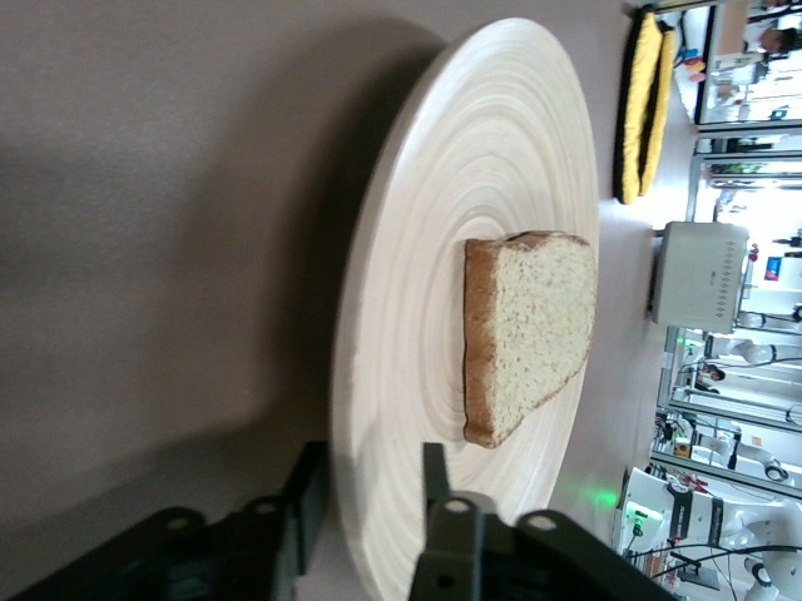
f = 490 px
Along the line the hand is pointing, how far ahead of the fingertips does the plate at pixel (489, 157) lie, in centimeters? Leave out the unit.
9.8
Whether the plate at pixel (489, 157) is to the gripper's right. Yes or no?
yes
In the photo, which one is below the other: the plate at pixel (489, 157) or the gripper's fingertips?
the gripper's fingertips
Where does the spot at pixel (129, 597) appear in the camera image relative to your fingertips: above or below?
below
